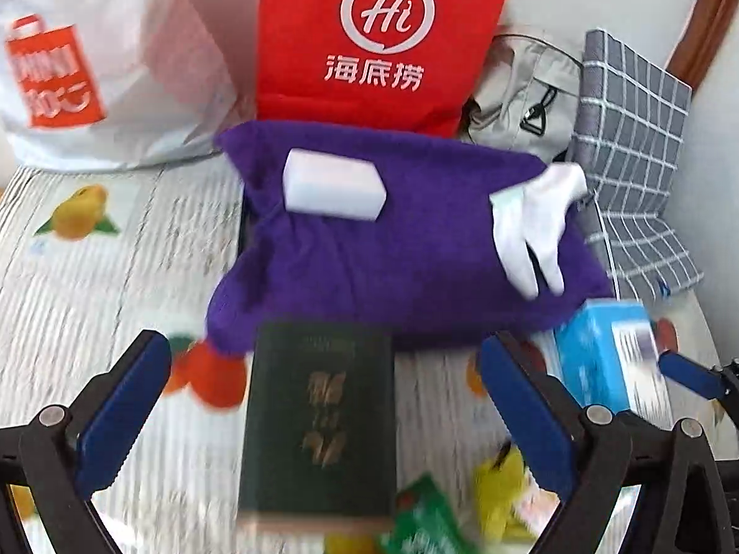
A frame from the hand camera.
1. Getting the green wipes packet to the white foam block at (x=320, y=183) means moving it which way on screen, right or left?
left
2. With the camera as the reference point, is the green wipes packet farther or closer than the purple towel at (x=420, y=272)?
closer
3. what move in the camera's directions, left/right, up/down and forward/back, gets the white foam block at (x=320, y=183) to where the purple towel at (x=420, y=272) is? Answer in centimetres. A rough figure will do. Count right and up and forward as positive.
[8, -7, 0]
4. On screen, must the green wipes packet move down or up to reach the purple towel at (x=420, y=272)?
up
